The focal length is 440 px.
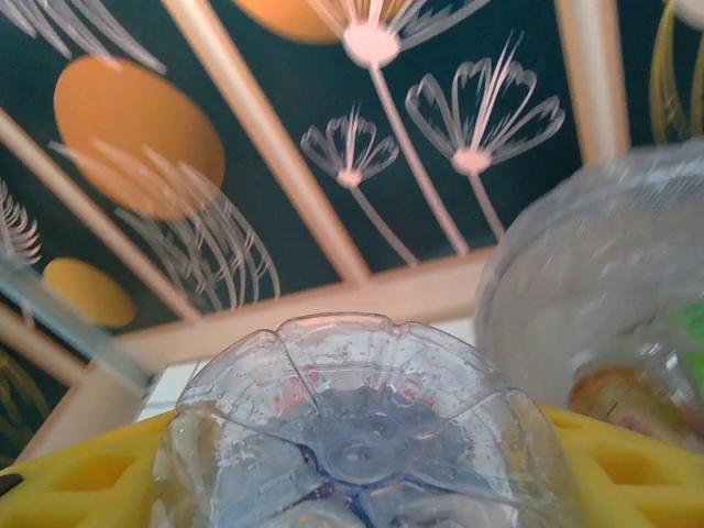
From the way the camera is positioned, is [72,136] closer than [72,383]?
Yes

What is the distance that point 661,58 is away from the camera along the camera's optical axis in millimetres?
403

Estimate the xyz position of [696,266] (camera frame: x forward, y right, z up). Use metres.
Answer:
(0.313, 0.251, 0.001)

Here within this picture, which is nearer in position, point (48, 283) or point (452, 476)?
point (452, 476)

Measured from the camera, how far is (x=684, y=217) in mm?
305

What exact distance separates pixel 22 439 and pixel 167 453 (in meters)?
0.92

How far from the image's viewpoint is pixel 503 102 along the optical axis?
454 mm

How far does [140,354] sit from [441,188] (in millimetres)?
757

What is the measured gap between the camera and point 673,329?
0.33 meters

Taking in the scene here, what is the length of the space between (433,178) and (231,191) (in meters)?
0.27

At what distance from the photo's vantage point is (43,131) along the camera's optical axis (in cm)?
58.3

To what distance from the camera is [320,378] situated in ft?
0.27

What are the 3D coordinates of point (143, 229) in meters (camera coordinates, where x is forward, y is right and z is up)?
(0.676, -0.325, 0.061)

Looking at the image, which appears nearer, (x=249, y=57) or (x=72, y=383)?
(x=249, y=57)

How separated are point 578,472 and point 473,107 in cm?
45.6

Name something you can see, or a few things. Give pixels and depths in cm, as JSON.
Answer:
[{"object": "bagged bin", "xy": [616, 276], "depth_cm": 35.1}]

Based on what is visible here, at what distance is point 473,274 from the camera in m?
0.62

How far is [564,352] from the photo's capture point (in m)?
0.36
